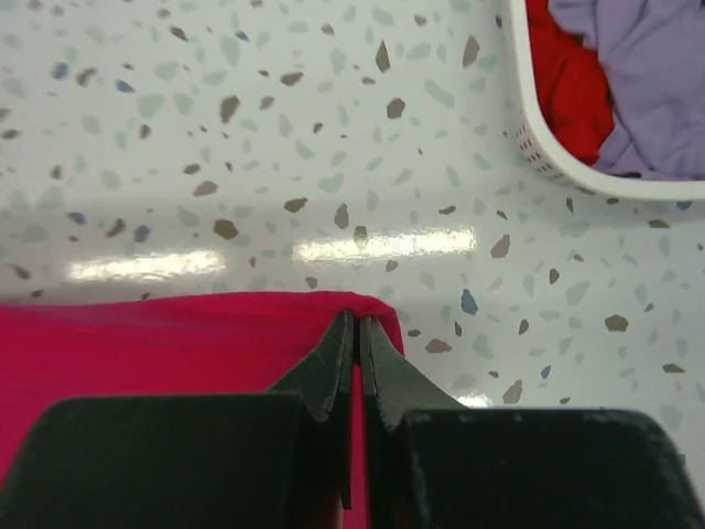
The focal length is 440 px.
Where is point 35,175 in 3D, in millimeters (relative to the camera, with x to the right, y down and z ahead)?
(-276, -81, 363)

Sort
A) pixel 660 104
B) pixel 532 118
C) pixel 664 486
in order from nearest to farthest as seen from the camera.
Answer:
pixel 664 486
pixel 532 118
pixel 660 104

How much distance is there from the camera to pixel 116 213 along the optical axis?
36.1 centimetres

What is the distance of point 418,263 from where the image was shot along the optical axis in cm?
35.8

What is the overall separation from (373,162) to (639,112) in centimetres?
20.0

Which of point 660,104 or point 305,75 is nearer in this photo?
point 660,104

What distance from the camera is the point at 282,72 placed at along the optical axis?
0.365m

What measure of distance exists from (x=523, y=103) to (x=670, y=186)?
10.6 centimetres

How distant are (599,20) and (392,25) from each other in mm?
158

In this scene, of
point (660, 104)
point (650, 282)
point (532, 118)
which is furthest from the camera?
point (650, 282)

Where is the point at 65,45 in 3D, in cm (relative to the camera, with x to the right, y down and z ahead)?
(-25.4, -19.3, 36.7)

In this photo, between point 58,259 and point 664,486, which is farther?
point 58,259

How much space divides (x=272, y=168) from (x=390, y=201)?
0.335 ft

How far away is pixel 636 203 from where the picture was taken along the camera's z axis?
0.358 metres

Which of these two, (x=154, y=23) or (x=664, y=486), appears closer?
(x=664, y=486)

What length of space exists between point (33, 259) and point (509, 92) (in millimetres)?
424

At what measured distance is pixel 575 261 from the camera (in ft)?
1.170

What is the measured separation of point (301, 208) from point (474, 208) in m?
0.143

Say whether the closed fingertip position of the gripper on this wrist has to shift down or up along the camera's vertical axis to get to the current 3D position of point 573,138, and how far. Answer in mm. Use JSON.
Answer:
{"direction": "up", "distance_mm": 108}

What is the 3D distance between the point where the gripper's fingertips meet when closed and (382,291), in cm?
20.8

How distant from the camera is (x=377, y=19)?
1.199 feet

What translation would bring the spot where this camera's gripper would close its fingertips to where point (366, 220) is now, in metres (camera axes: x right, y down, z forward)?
(0.005, -0.060, 0.210)

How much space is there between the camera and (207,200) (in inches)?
14.21

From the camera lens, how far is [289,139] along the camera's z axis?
36.2 cm

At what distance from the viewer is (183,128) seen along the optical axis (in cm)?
36.4

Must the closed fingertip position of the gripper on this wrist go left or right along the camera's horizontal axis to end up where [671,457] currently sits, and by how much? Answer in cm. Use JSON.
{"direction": "right", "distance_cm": 2.4}

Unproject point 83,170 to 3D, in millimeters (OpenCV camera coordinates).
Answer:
(-236, -86, 363)
